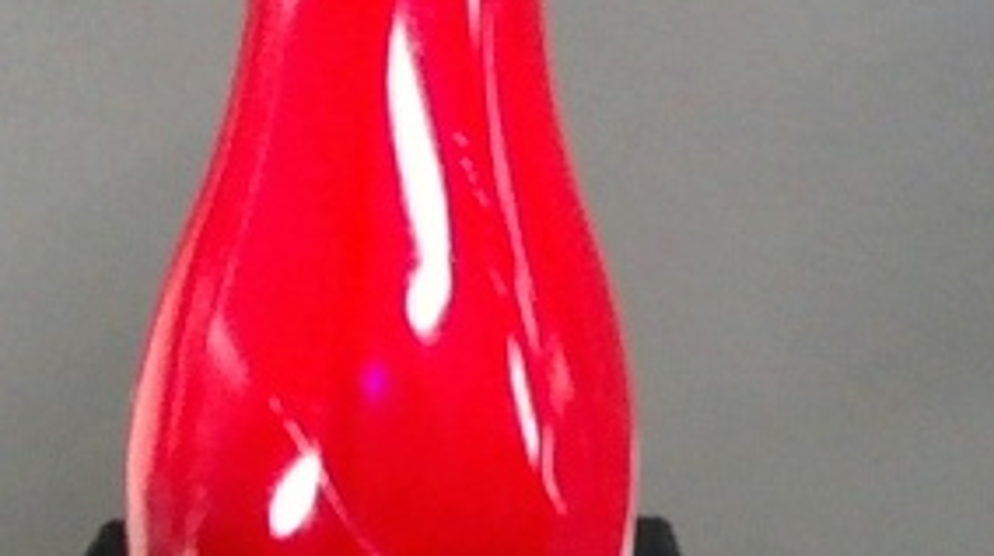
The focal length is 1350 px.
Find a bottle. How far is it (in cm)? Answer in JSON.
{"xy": [379, 456], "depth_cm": 11.9}
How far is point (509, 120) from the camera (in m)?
0.12
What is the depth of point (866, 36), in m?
0.41
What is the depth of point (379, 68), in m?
0.12
